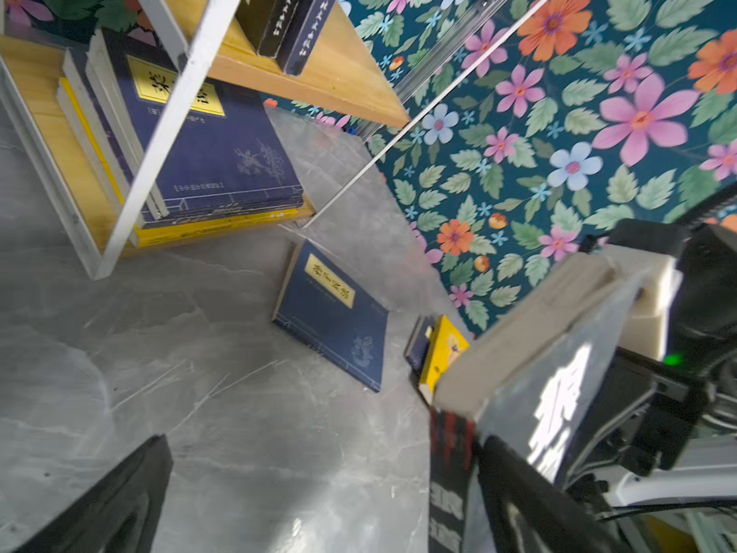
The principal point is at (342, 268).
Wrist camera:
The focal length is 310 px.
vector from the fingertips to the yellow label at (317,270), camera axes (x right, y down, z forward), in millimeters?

(-12, -57, 353)

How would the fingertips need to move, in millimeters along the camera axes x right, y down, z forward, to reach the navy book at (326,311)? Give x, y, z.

(2, -5, 334)

